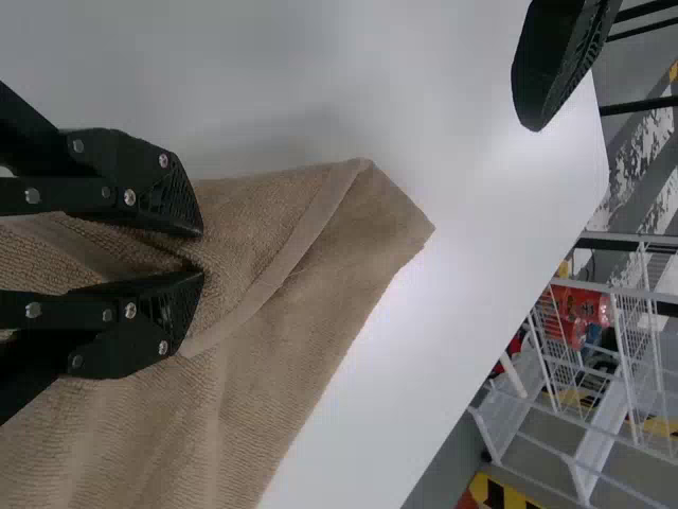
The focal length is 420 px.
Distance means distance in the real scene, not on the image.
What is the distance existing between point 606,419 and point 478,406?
50.2cm

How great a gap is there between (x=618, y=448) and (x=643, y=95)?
2.44 metres

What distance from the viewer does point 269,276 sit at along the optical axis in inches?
10.21

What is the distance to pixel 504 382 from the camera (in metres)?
1.86

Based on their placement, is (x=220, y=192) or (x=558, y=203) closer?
(x=220, y=192)

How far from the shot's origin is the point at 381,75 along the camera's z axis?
336 mm

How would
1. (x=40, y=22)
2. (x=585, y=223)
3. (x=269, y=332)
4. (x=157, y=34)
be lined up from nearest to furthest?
(x=40, y=22) → (x=157, y=34) → (x=269, y=332) → (x=585, y=223)

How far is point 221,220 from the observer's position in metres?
0.24

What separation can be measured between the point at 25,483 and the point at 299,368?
0.15 m

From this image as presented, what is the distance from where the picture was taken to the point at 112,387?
20.9 centimetres

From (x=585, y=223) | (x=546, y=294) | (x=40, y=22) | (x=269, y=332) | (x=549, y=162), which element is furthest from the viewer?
(x=546, y=294)

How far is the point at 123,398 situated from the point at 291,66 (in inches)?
9.00

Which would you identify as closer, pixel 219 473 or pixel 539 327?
pixel 219 473

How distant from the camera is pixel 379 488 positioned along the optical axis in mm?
368

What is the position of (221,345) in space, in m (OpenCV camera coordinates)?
(-0.072, 0.055, 0.247)

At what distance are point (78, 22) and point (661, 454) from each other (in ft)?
6.02

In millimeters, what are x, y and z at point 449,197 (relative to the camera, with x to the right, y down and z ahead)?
(101, -52, 400)

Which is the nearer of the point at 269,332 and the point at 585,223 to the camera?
the point at 269,332

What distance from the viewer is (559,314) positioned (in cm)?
136.1

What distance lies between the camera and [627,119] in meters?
2.84

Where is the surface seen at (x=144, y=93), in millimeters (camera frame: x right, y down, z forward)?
(-110, -87, 228)

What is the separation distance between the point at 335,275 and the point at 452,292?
161mm

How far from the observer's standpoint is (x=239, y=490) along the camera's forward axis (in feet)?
0.86
